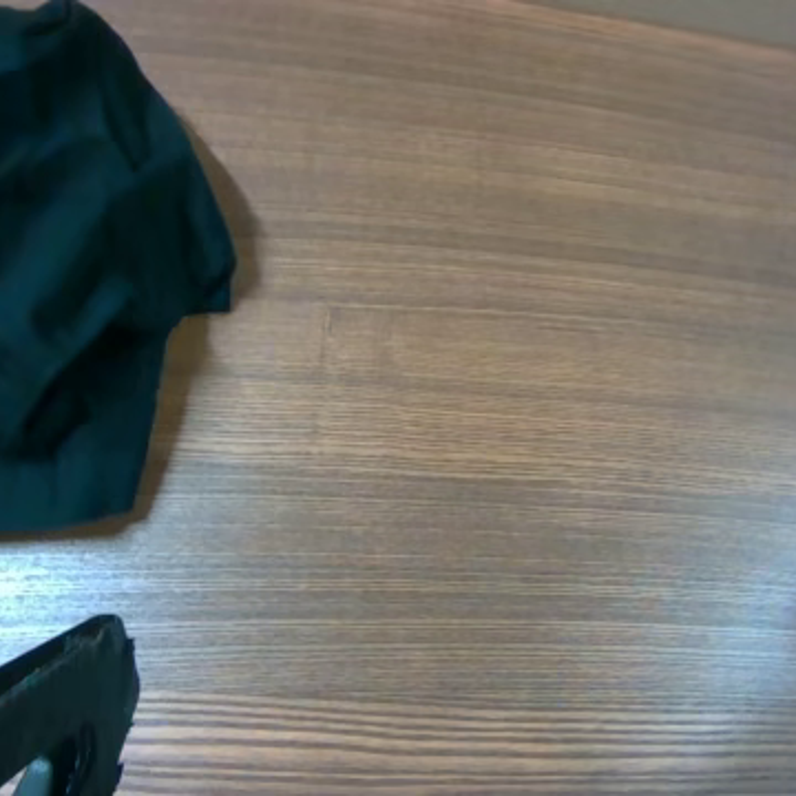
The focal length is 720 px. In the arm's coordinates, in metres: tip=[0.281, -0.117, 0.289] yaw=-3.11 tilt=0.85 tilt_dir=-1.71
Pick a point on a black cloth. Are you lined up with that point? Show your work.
Black cloth: pixel (7, 242)
Spot straight below the gripper: (372, 676)
Offset right in the picture ≈ -0.190 m
Offset up in the picture ≈ 0.192 m
Picture right, in the arm's axes = (cos(yaw), sin(yaw)) = (cos(-3.11), sin(-3.11)) = (-1.000, -0.032)
Picture up, in the arm's axes = (-sin(yaw), cos(yaw)) = (0.032, -1.000)
Move = offset right · picture right + offset up · picture up = -0.190 · (-1.000, -0.032) + 0.192 · (0.032, -1.000) = (0.196, -0.186) m
Goal = tip + move = (0.281, -0.117) + (0.196, -0.186) = (0.477, -0.303) m
Length of the move = √(0.196² + (-0.186)²) = 0.270 m
Lined up (within 0.02 m)? 0.270 ≥ 0.02, so no
